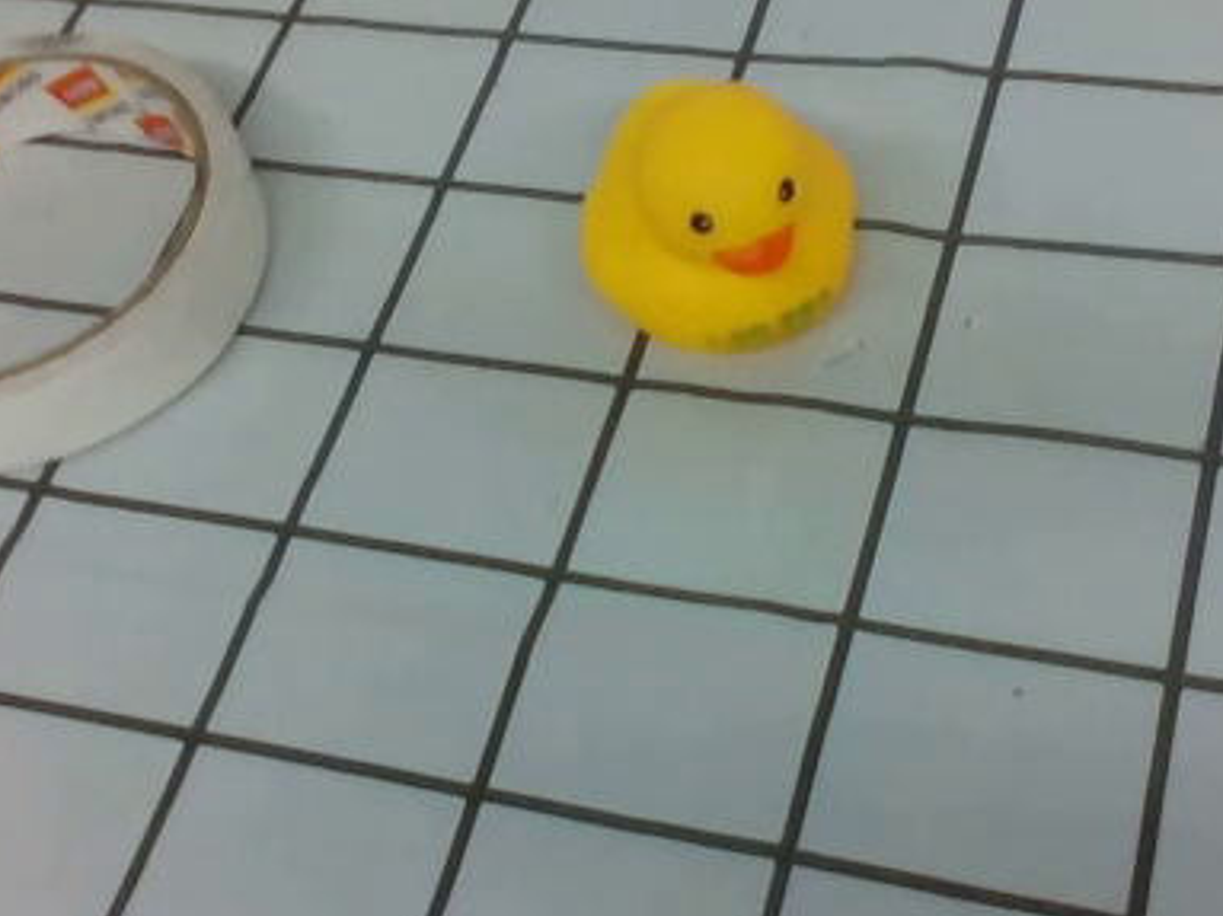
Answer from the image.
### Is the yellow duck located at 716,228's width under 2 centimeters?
Nope

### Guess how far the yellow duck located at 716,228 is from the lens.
That's 308 millimeters.

